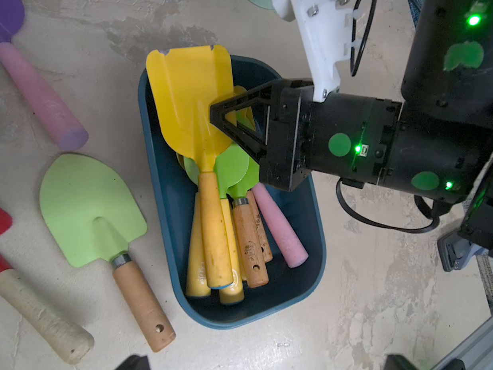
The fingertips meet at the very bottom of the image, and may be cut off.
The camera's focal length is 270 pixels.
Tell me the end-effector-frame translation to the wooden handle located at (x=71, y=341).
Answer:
14.6 cm left, 8.1 cm down, 7.7 cm forward
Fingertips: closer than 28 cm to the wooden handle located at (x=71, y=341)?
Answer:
yes
